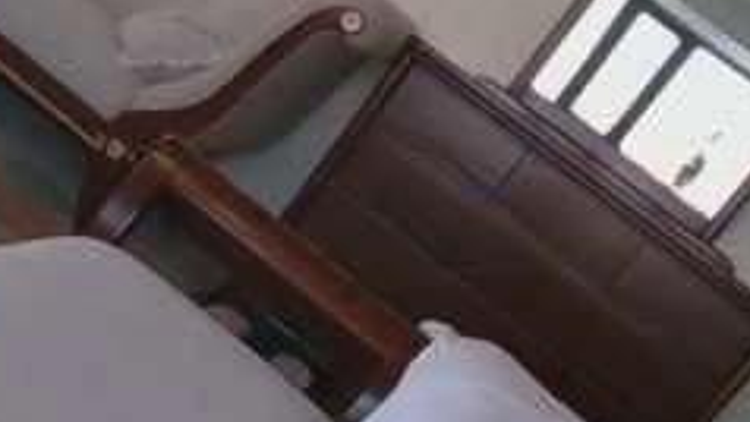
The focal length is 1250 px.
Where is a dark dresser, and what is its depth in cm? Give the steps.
Location: (452, 199)
Edges: (352, 126), (724, 401)
Size in the image = sqrt((724 - 352)^2 + (401 - 126)^2) = 463 px
True size ≈ 112.4 cm
Depth = focal length * true size / size in the image = 1250 * 112.4 / 463 = 303.5 cm
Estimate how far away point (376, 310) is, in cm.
166.2
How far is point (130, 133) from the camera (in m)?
2.98
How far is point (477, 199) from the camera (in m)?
3.07
